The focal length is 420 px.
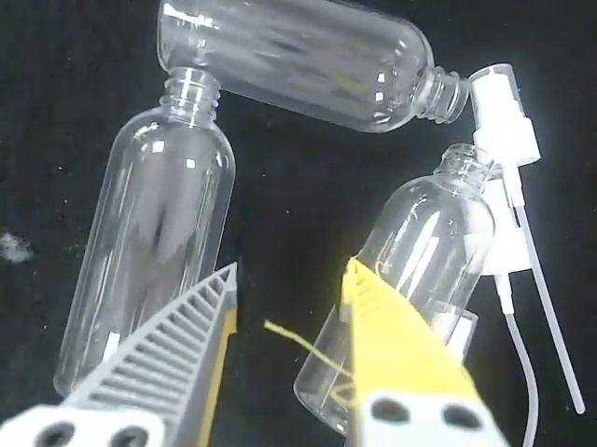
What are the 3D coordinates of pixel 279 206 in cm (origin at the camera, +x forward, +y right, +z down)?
(17.4, -0.3, -0.5)

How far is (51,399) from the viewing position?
0.159 meters

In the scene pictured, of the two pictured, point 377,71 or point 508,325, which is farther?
point 508,325

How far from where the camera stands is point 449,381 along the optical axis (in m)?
0.086

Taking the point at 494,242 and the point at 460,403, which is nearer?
the point at 460,403

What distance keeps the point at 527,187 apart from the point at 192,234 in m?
0.145

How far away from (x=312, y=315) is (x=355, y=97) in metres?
0.087

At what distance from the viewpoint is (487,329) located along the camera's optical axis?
0.180 meters

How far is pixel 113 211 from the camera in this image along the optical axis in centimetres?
13.8

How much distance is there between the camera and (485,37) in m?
0.190

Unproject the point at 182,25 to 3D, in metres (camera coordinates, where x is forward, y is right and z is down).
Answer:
(0.137, -0.034, -0.062)

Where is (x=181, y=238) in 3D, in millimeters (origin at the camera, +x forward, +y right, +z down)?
(137, -34, 7)

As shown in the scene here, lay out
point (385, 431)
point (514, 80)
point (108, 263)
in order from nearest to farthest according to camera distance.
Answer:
point (385, 431) < point (108, 263) < point (514, 80)

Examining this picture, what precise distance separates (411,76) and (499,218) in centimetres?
6.4

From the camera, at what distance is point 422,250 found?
14.5 centimetres

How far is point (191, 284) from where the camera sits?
140 millimetres

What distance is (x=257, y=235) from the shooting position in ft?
0.566

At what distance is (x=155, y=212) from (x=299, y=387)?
84mm

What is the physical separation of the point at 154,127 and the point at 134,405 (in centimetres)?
8.9

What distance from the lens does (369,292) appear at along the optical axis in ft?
0.389

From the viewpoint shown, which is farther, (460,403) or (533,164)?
(533,164)

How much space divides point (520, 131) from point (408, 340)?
10.8cm

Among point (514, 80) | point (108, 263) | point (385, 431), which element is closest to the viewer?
point (385, 431)
